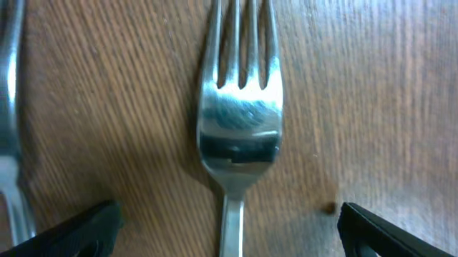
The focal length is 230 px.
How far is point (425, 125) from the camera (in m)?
0.092
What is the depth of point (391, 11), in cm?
8.1
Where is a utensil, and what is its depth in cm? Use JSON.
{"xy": [240, 113], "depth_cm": 7.9}
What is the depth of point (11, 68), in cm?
8.0
